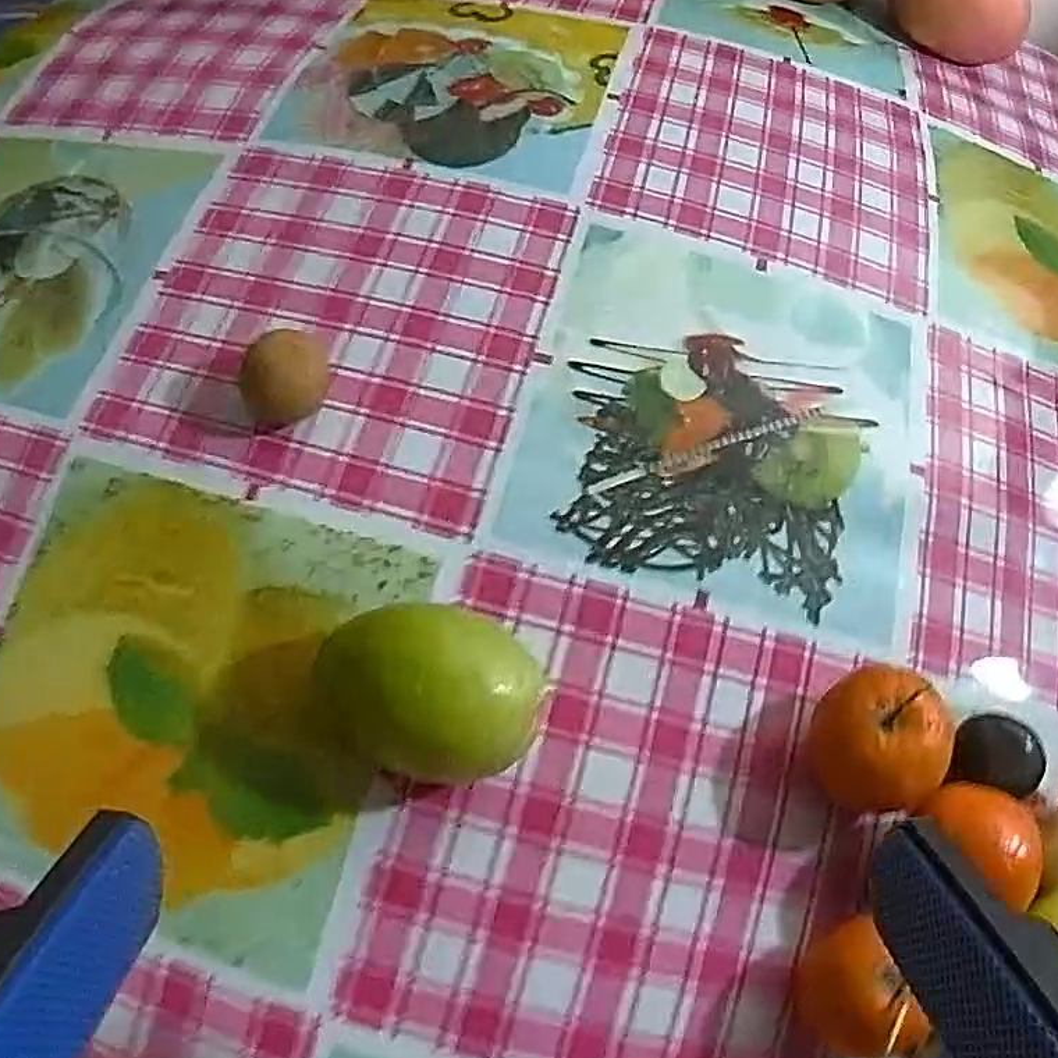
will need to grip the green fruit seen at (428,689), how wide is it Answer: 5.1 cm
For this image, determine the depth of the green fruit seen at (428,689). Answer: 17.6 cm
